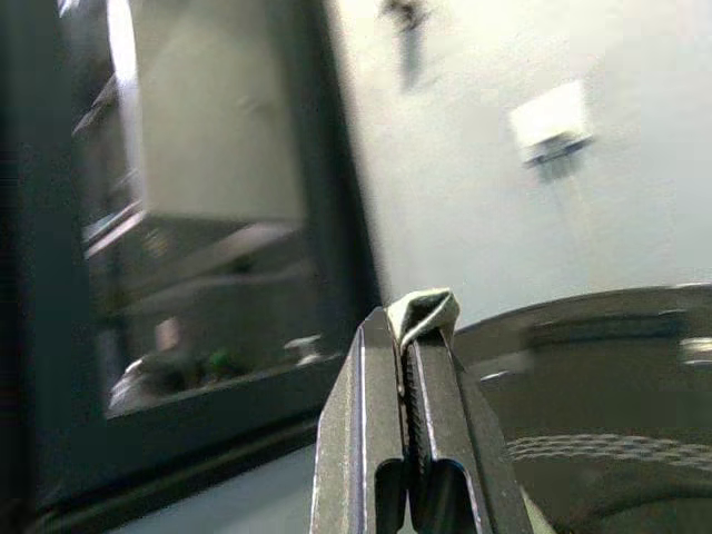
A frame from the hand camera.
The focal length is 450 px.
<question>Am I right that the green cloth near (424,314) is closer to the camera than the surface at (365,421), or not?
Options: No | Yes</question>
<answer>No</answer>
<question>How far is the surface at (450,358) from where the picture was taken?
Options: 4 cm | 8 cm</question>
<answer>8 cm</answer>
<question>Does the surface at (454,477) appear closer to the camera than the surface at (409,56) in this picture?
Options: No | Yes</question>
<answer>Yes</answer>
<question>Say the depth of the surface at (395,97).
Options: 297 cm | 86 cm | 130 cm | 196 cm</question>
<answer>86 cm</answer>
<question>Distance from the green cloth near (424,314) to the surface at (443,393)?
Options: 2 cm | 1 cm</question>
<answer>2 cm</answer>
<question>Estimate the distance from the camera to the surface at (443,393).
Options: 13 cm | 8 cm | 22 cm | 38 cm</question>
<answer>8 cm</answer>
